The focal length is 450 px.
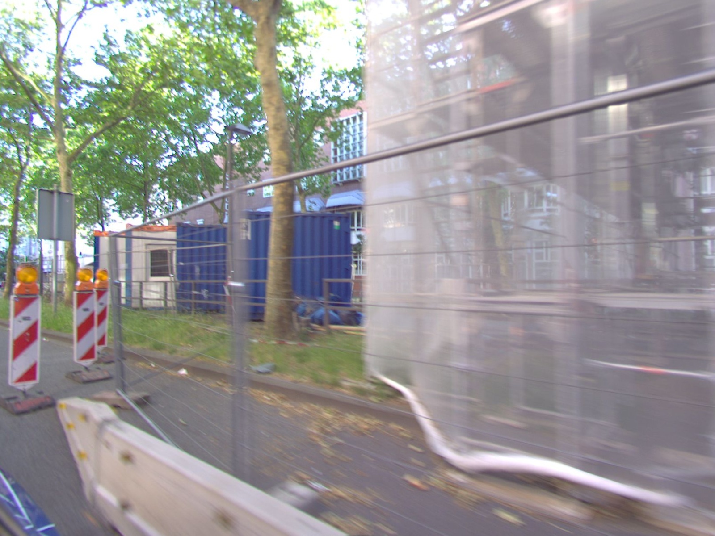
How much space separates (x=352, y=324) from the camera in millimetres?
9322

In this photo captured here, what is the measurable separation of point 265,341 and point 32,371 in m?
4.05

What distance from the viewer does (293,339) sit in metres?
8.12

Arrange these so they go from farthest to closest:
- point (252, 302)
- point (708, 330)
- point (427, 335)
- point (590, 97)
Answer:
point (427, 335), point (252, 302), point (708, 330), point (590, 97)

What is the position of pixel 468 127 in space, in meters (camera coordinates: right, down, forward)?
(0.35, -0.43, 1.39)

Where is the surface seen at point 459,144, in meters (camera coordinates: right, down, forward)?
(0.34, -0.41, 1.50)

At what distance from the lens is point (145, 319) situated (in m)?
12.3

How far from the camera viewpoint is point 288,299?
8.13m

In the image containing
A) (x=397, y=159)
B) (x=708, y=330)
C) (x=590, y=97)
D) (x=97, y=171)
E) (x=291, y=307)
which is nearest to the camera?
(x=590, y=97)

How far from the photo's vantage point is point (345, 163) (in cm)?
177

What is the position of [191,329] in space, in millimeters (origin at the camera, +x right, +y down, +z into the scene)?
(-3741, 1348, 10091)

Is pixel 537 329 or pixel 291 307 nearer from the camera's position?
pixel 537 329

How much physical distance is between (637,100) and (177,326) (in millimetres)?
10835

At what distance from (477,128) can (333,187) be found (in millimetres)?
576

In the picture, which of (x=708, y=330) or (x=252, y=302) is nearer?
(x=708, y=330)

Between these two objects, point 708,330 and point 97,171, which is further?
point 97,171

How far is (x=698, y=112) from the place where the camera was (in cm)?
260

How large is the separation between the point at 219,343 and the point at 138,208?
37.0m

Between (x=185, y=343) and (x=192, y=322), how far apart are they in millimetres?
1560

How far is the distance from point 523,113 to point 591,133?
1.86 metres

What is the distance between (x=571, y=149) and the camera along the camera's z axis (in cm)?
272

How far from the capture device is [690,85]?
1.05 metres

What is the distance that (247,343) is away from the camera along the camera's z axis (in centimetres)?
911
